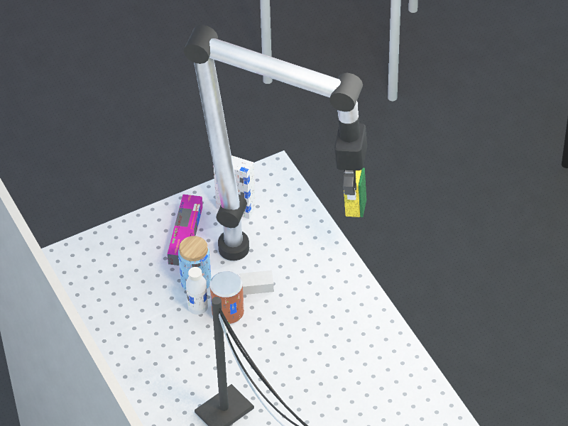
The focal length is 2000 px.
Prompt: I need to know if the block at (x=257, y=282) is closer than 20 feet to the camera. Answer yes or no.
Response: yes

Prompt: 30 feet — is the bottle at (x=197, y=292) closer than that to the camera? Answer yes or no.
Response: yes

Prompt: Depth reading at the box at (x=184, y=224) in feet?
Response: 15.4 feet

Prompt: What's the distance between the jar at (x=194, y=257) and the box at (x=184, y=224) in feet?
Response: 0.6 feet

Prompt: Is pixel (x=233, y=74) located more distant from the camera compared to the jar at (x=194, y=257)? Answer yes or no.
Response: yes

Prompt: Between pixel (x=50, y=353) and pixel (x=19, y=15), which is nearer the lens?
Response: pixel (x=50, y=353)

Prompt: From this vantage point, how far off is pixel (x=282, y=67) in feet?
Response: 13.7 feet

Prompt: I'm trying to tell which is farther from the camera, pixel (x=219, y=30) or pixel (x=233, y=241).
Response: pixel (x=219, y=30)

